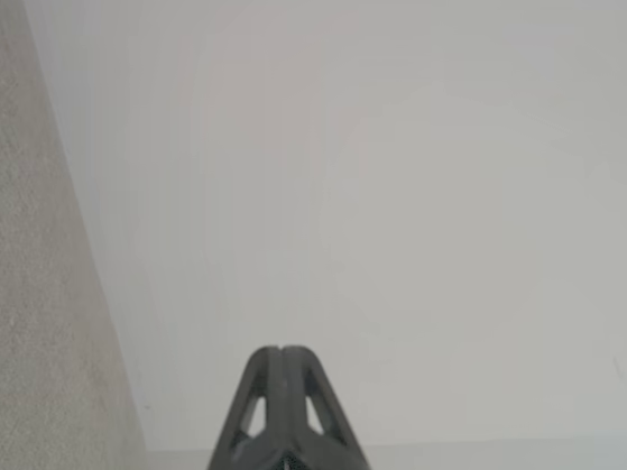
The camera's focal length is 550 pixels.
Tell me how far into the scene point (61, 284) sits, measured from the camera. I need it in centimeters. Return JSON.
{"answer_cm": 34.7}
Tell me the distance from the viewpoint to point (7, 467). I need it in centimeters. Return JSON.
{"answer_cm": 25.2}
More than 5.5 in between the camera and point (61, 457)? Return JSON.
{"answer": true}
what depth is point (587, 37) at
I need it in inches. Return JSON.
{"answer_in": 16.6}
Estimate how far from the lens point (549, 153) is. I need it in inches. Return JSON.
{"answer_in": 18.5}
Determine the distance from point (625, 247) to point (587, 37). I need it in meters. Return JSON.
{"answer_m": 0.198}
